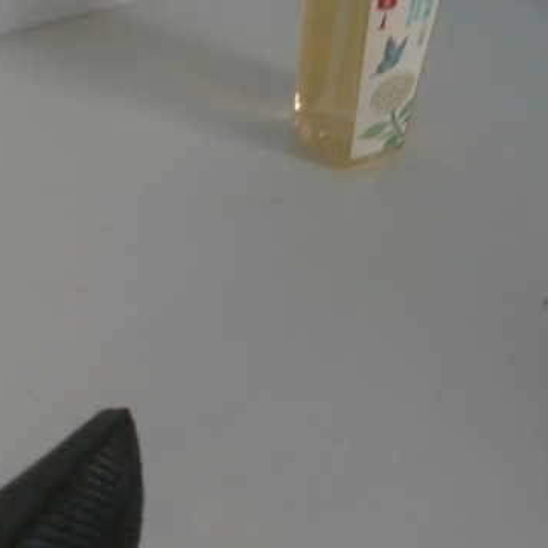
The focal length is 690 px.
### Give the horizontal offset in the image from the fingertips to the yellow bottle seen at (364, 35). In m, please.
right by 0.013 metres

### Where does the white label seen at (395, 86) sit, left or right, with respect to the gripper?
right

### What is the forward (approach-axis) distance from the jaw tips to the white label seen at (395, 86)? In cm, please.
30.2 centimetres

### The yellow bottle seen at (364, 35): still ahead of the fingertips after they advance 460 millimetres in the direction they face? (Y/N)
N

